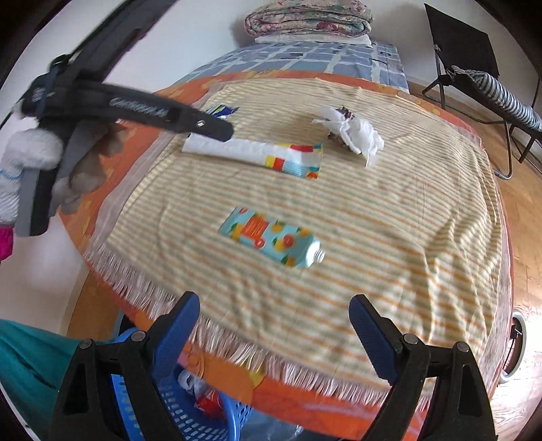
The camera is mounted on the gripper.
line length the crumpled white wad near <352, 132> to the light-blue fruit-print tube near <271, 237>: 15.6 centimeters
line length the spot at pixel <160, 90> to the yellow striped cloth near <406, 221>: 99.3 centimeters
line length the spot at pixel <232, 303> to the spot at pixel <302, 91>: 38.9 centimeters
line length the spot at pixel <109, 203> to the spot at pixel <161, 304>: 23.7 centimeters
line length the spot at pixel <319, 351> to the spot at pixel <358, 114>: 34.0 centimeters
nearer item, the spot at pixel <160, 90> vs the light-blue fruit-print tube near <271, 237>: the light-blue fruit-print tube near <271, 237>
